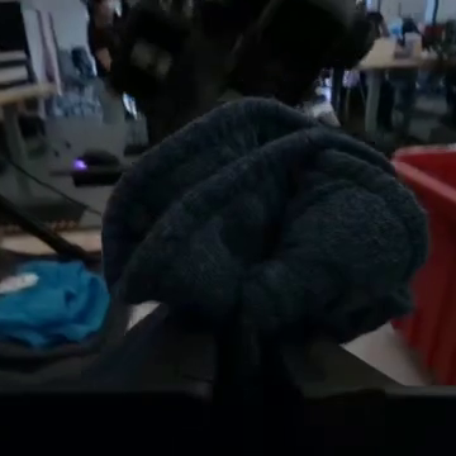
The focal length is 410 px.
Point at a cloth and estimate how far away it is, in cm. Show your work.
Position in the image: (265, 223)
Opposite edges: (119, 182), (424, 258)
Span in pixels = sqrt((424 - 119)**2 + (258 - 182)**2) = 314 px
Physical span ~ 7.5 cm
Depth = focal length * physical span / span in pixels = 410 * 7.5 / 314 = 9.8 cm
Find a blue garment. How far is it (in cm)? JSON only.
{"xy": [43, 316], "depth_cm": 50.0}
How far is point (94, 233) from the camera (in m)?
0.853
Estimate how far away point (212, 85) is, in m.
0.237
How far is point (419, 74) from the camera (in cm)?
381.0
